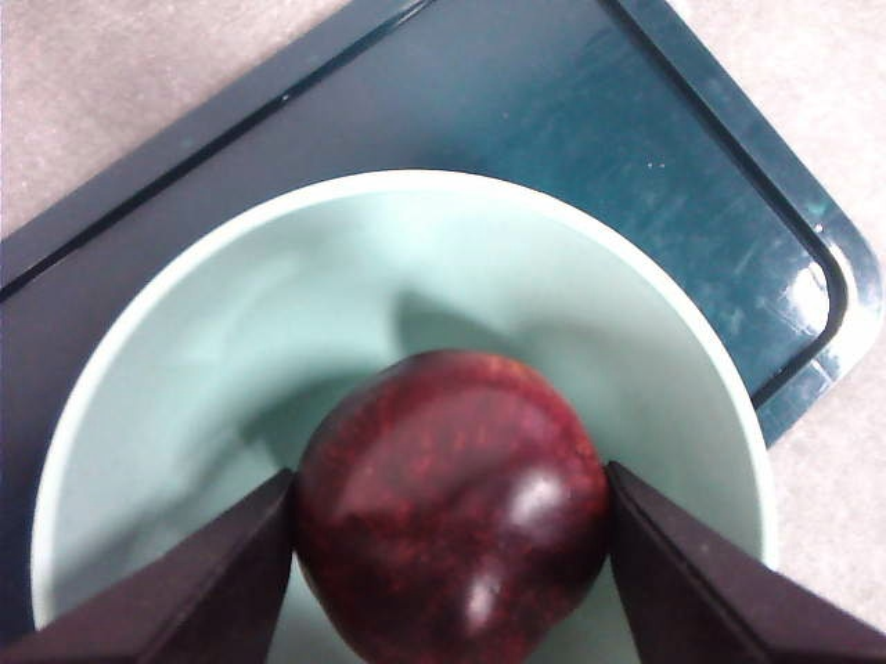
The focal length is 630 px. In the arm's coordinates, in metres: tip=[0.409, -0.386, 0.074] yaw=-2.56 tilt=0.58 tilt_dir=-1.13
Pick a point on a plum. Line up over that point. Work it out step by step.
Plum: pixel (450, 540)
Spot straight below the gripper: (458, 484)
Offset right in the image ≈ -0.004 m
Offset up in the image ≈ -0.007 m
Image right, in the arm's axes = (cos(yaw), sin(yaw)) = (cos(-2.56), sin(-2.56)) = (-0.836, -0.549)
Image up, in the arm's axes = (-sin(yaw), cos(yaw)) = (0.549, -0.836)
Move = offset right × image right + offset up × image up = -0.004 × (-0.836, -0.549) + (-0.007) × (0.549, -0.836) = (0.000, 0.008) m
Goal = tip + move = (0.409, -0.386) + (0.000, 0.008) = (0.409, -0.378) m
Length of the move = √(0.000² + 0.008²) = 0.008 m
Already lined up (within 0.02 m)? 0.008 < 0.02, so yes
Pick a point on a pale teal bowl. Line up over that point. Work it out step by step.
Pale teal bowl: pixel (416, 181)
Spot straight below the gripper: (458, 484)
Offset right in the image ≈ -0.009 m
Offset up in the image ≈ 0.054 m
Image right, in the arm's axes = (cos(yaw), sin(yaw)) = (cos(-2.56), sin(-2.56)) = (-0.836, -0.549)
Image up, in the arm's axes = (-sin(yaw), cos(yaw)) = (0.549, -0.836)
Move = offset right × image right + offset up × image up = -0.009 × (-0.836, -0.549) + 0.054 × (0.549, -0.836) = (0.037, -0.040) m
Goal = tip + move = (0.409, -0.386) + (0.037, -0.040) = (0.446, -0.426) m
Length of the move = √(0.037² + (-0.040)²) = 0.054 m
Already lined up (within 0.02 m)? 0.054 ≥ 0.02, so no
